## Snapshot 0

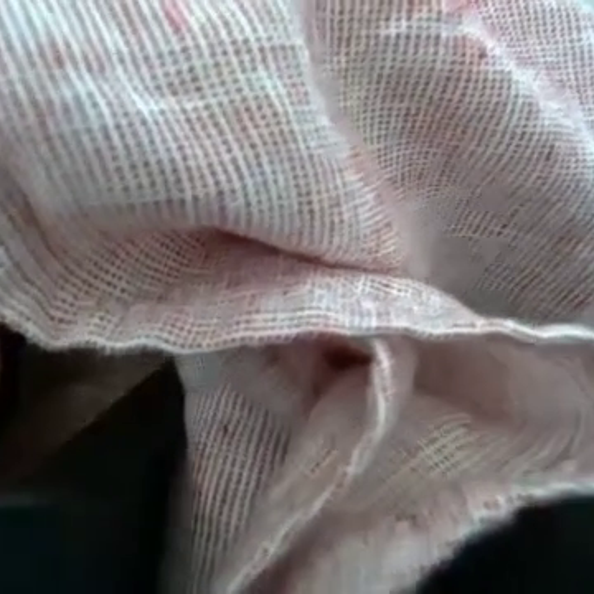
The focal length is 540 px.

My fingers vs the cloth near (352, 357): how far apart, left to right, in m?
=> Right by 0.007 metres
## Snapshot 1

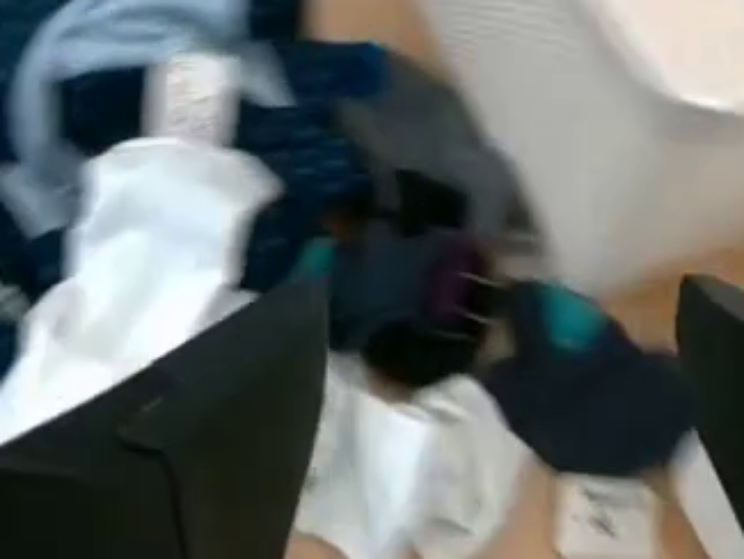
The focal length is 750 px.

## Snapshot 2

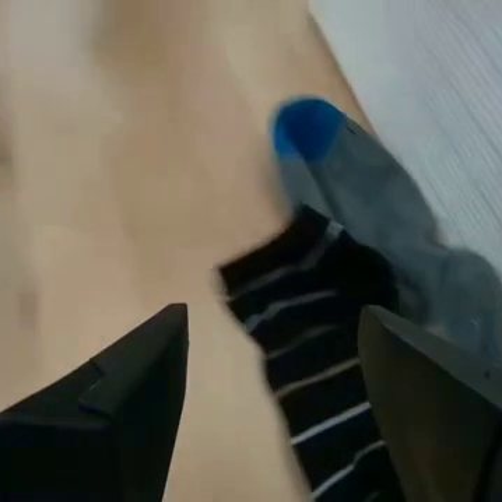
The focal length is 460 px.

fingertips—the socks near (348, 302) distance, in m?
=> 0.119 metres
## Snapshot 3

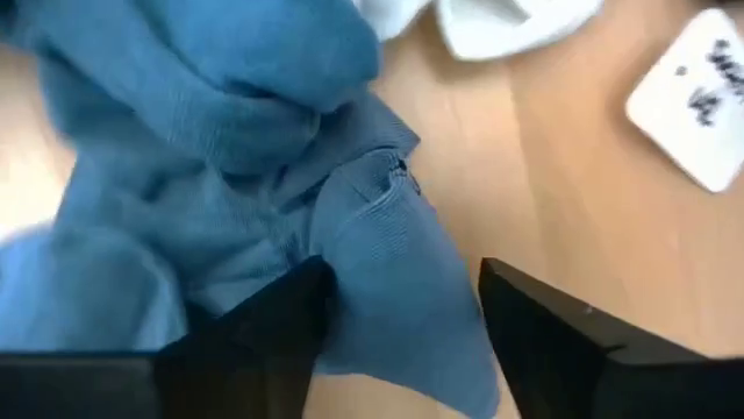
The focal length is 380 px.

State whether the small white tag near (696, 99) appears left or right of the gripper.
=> Right
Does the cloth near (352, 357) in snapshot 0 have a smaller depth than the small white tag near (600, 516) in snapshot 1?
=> Yes
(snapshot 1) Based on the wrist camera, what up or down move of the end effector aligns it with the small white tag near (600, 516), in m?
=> Down by 0.220 metres
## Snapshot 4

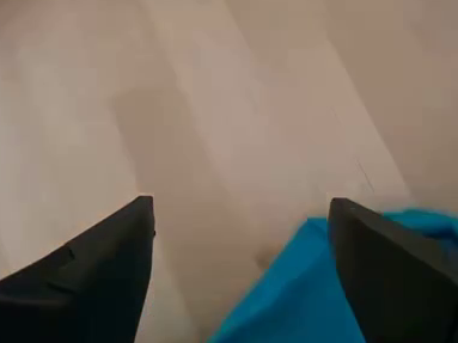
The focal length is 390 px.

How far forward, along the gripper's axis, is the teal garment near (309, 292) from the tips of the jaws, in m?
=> 0.076 metres
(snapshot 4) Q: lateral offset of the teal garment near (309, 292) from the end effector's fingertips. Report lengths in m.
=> Right by 0.042 metres
